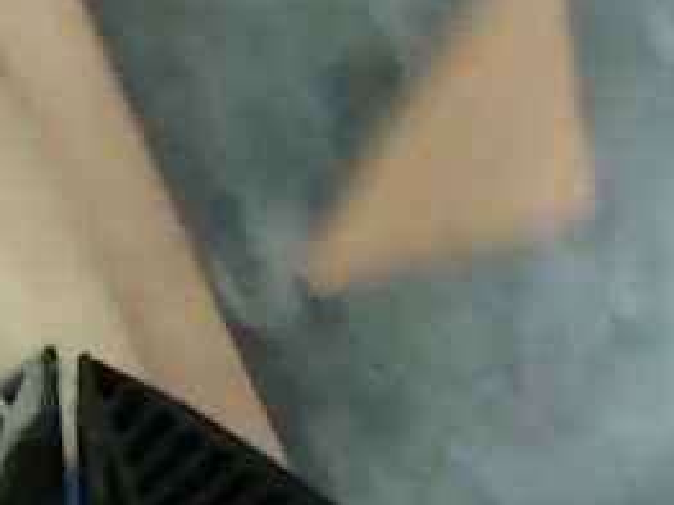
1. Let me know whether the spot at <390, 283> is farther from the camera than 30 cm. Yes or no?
no
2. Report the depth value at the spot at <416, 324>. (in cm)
roughly 14.4 cm
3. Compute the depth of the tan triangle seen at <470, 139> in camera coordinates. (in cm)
roughly 13.0 cm
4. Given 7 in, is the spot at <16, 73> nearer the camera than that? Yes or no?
yes
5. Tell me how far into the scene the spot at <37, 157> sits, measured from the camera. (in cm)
roughly 12.3 cm
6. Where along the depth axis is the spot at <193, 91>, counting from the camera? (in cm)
roughly 13.0 cm
